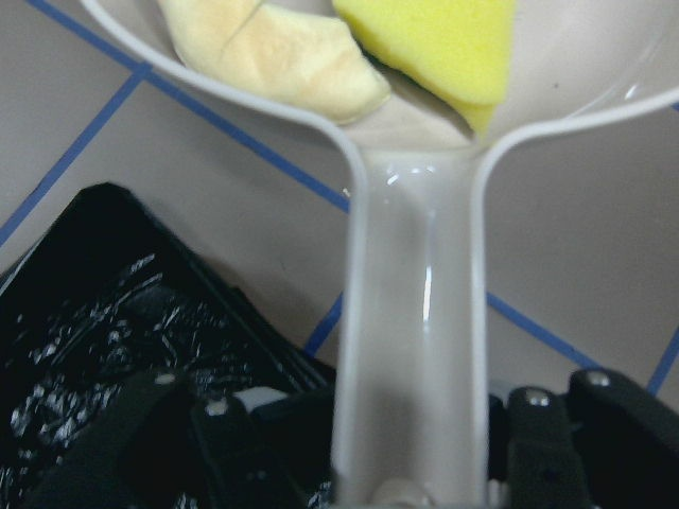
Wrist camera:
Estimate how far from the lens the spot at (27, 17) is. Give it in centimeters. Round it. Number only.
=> 35
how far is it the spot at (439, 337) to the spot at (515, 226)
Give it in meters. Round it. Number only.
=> 0.25
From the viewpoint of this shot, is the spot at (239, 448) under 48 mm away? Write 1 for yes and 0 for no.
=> 0
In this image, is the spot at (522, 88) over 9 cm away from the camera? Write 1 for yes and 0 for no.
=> 1
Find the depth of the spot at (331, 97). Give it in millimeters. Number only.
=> 185
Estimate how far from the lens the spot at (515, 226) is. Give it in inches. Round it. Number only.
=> 14
